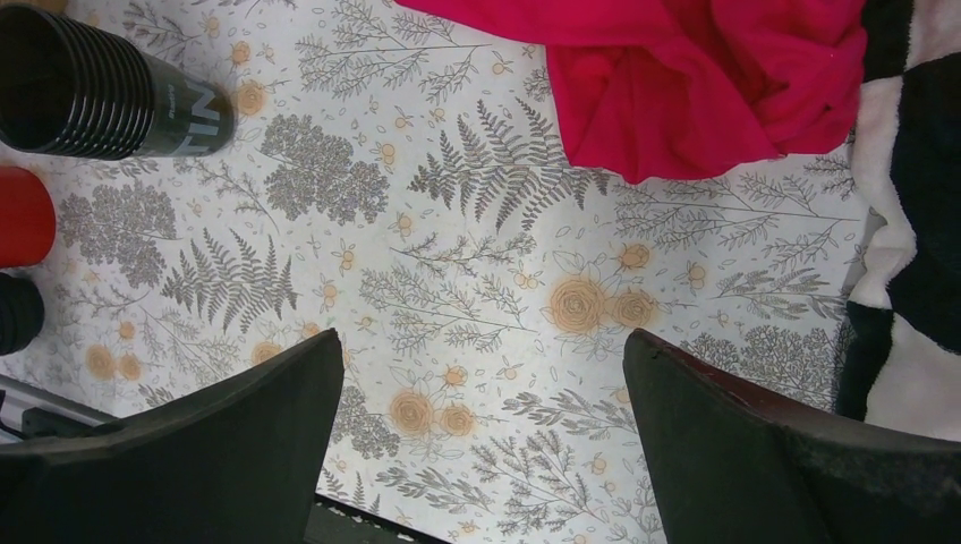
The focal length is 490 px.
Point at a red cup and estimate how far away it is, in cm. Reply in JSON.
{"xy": [28, 220], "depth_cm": 48.6}
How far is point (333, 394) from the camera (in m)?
0.139
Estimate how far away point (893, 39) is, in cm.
27.2
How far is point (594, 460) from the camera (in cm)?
38.7
